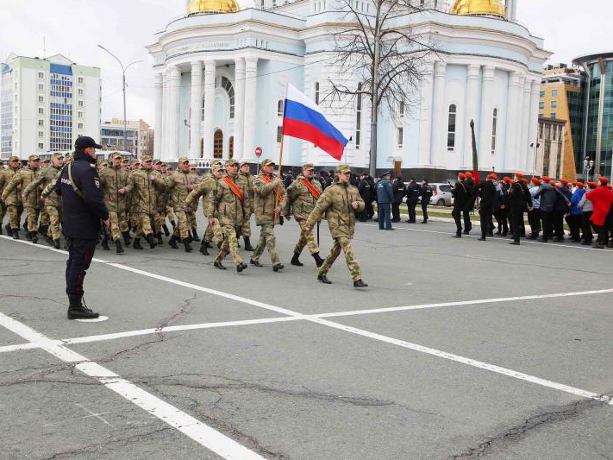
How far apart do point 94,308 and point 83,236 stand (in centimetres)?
106

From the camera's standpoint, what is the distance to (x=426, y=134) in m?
51.6

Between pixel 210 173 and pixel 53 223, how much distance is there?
3.73 meters

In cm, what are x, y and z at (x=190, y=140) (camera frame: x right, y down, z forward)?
(-1004, -779, 6010)

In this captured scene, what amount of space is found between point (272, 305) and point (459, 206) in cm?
1321

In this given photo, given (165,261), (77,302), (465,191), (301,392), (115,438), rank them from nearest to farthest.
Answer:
(115,438), (301,392), (77,302), (165,261), (465,191)

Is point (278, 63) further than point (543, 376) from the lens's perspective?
Yes

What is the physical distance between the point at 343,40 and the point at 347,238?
4299 centimetres

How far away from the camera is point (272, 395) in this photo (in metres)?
5.07

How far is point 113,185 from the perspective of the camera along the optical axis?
1428cm

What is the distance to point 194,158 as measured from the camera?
5801 centimetres

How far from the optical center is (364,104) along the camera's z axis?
5397 cm

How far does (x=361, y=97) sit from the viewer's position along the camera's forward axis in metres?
53.7

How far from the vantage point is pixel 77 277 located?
24.6 ft

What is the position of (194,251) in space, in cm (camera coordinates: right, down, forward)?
(-238, 46, 1467)

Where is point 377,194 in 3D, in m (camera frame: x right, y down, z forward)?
(2.40, -1.20, 23.50)

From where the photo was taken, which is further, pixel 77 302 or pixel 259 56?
pixel 259 56

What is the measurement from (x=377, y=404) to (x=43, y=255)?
974 centimetres

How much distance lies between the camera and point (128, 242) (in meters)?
15.2

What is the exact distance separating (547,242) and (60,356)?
16966 millimetres

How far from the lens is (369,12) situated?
5640cm

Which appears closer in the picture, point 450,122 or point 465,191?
point 465,191

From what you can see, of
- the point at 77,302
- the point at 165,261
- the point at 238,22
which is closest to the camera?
the point at 77,302
